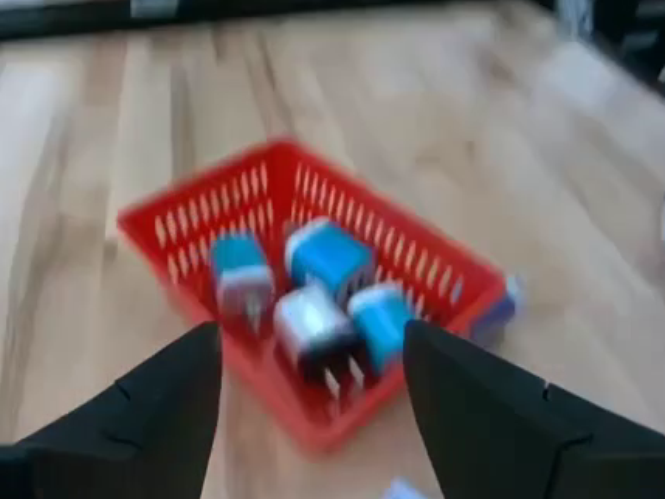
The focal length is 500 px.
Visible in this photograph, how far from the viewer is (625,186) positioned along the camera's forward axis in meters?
0.36

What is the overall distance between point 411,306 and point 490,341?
45mm

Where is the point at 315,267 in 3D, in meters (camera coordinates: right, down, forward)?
(-0.009, 0.009, 0.250)

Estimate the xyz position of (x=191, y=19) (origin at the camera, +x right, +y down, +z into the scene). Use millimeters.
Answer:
(-152, -247, 522)

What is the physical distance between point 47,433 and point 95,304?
231 millimetres

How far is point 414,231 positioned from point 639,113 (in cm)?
29.3

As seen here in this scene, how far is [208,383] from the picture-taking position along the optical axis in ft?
0.28

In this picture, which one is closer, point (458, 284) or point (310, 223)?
point (458, 284)

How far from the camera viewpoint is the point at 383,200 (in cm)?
25.0

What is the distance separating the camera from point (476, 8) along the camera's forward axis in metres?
0.57

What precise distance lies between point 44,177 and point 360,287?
24.9cm

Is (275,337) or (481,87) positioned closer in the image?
(275,337)

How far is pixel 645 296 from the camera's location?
11.53 inches

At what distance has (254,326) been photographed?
0.833ft

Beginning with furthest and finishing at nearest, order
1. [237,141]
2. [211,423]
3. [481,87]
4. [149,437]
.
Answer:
[481,87], [237,141], [211,423], [149,437]

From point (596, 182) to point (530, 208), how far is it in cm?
5.9

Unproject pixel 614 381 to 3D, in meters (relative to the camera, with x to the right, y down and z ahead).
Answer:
(0.132, 0.063, 0.254)

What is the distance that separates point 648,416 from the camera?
0.24 metres

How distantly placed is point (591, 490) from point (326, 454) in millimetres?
176

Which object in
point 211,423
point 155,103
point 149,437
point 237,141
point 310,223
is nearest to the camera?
point 149,437

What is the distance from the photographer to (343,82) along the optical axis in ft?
1.47

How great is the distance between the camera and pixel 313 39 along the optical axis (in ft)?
1.66

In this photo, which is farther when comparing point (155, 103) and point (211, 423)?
point (155, 103)
